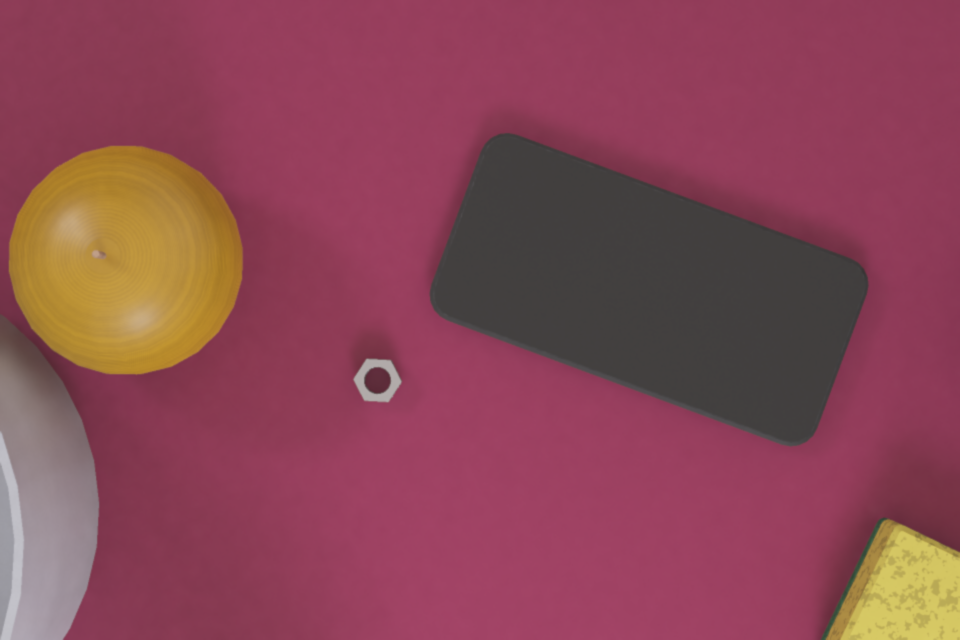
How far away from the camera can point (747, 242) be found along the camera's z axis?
635 mm

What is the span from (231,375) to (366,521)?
0.078 m

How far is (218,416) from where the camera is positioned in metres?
0.643

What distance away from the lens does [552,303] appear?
2.083 ft

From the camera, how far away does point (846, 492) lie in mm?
642

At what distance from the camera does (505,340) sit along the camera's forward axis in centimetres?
63.6

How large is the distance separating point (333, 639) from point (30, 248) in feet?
0.633

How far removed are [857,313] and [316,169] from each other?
21.8 centimetres

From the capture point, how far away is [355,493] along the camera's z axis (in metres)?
0.643

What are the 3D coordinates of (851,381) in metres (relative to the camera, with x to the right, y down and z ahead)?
(0.145, 0.024, 0.642)

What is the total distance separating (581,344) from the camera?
635 mm

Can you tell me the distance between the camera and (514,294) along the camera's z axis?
0.635 meters

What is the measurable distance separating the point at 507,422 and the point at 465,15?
0.527 feet

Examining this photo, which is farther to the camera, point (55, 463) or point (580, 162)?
point (580, 162)

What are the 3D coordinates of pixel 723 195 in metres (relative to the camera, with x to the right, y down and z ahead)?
(0.095, -0.049, 0.643)

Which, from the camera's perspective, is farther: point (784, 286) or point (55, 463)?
point (784, 286)
